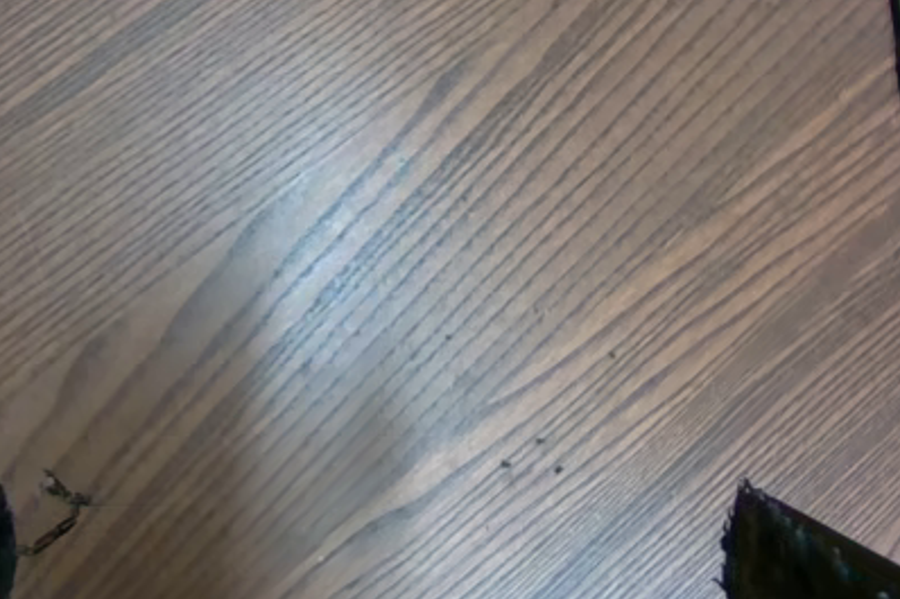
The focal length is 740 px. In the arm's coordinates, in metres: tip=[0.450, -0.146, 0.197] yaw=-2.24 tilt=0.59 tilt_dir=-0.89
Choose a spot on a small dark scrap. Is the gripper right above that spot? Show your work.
Small dark scrap: at (55, 536)
Going straight down, the gripper lands at: (304, 406)
Offset right in the picture ≈ -0.093 m
Offset up in the picture ≈ -0.048 m
Picture right, in the arm's axes = (cos(yaw), sin(yaw)) = (cos(-2.24), sin(-2.24)) = (-0.620, -0.784)
Picture up, in the arm's axes = (-sin(yaw), cos(yaw)) = (0.784, -0.620)
Move = offset right * picture right + offset up * picture up = -0.093 * (-0.620, -0.784) + (-0.048) * (0.784, -0.620) = (0.020, 0.103) m
New position = tip + move = (0.450, -0.146) + (0.020, 0.103) = (0.470, -0.043) m
Length of the move = sqrt(0.020^2 + 0.103^2) = 0.105 m
Lined up (within 0.02 m)? 0.105 >= 0.02, so no
